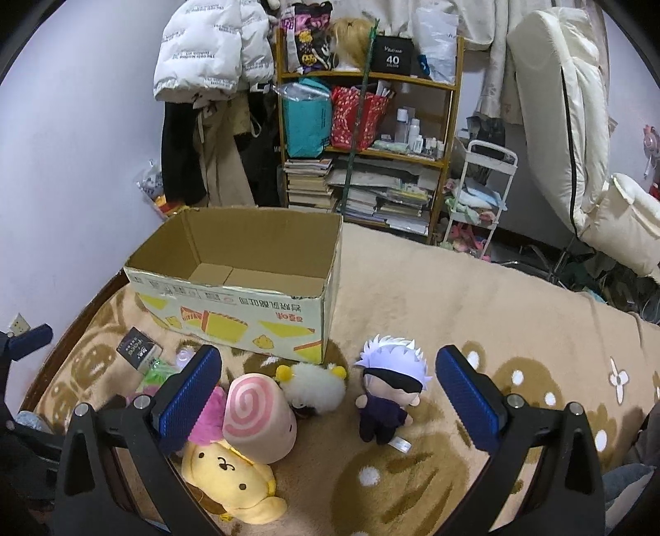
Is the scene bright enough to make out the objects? Yes, it is well lit
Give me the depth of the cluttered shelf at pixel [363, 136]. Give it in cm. 86.1
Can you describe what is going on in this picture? Two black gripper arms with blue pads reach over a bed with a tan patterned blanket, where plush toys lie near an open cardboard box, with a cluttered shelf and clothes behind.
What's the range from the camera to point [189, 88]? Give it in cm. 50.2
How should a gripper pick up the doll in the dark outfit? Grip its soft body gently
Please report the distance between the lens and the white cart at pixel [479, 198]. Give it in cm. 78.4
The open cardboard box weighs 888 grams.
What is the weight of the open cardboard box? The open cardboard box weighs 888 grams.
